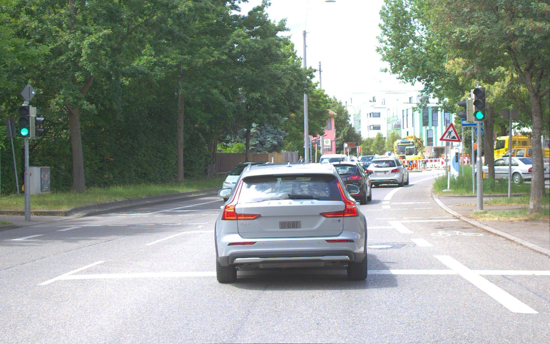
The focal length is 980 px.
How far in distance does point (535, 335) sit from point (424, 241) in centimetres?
930

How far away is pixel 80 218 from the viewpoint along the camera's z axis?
95.6 ft

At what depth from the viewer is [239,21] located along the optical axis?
46.7 metres

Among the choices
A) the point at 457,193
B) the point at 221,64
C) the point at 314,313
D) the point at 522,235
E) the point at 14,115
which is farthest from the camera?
the point at 221,64

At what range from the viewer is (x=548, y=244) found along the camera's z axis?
1680cm

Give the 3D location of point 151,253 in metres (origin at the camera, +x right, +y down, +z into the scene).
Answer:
(-2.08, 1.45, 16.80)

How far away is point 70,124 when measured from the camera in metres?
44.8

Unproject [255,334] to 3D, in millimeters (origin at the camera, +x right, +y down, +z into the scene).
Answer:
(-152, 1446, 8581)

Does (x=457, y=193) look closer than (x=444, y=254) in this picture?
No

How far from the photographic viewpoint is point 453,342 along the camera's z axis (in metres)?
8.20

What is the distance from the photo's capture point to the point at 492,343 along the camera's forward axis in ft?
26.5

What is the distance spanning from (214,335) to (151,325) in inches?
30.8

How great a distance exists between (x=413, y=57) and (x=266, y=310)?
2785 cm

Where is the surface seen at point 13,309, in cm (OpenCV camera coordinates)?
(-279, 151, 1055)

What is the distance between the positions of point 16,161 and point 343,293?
106 ft

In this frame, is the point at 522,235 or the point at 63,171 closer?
the point at 522,235

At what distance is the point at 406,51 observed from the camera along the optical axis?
3740 cm

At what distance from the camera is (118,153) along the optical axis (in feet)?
159

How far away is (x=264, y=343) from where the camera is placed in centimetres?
821

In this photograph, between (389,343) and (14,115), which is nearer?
(389,343)

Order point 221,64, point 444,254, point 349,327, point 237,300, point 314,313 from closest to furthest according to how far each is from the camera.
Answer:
point 349,327 < point 314,313 < point 237,300 < point 444,254 < point 221,64

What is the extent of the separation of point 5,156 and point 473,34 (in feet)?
61.7

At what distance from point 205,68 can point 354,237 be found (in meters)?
36.6
